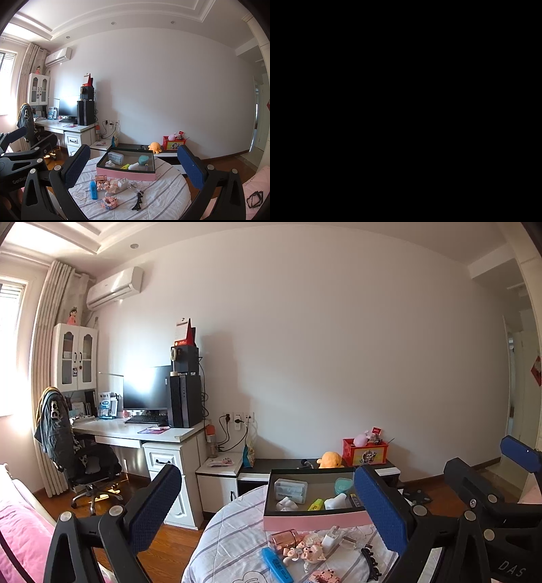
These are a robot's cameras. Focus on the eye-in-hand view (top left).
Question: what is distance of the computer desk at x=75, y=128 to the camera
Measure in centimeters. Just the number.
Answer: 121.7

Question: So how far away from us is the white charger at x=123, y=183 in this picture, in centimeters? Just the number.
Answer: 34.1

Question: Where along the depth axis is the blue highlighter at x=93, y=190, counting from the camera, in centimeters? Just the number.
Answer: 31.2

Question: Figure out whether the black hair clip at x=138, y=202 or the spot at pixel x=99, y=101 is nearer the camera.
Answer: black hair clip at x=138, y=202

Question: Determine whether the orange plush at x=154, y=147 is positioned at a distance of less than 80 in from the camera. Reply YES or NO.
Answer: YES

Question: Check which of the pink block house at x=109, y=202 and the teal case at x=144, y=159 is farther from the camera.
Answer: teal case

